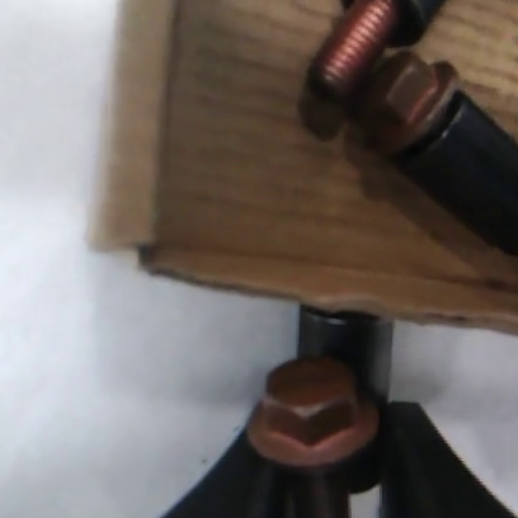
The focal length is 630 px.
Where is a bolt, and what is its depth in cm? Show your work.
Position in the image: (312, 427)
Edge pixels: (257, 452), (356, 382)
Apparent size = √((356 − 257)² + (452 − 382)²) = 121 px
True size ≈ 1.8 cm
Distance from the camera = focal length × true size ÷ apparent size = 630 × 1.8 ÷ 121 = 9.4 cm
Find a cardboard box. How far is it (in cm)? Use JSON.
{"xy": [230, 203], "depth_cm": 11.1}
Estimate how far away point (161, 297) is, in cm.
10.8
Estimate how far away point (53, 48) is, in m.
0.10
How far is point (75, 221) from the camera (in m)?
0.10
